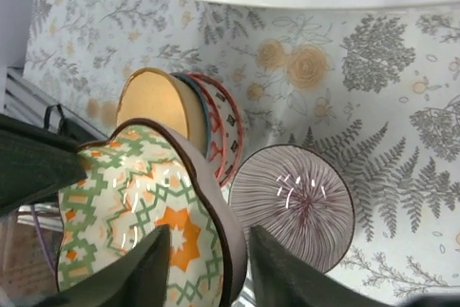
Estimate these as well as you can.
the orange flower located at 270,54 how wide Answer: ~1.1 inches.
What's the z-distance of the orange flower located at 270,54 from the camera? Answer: ~14.3 inches.
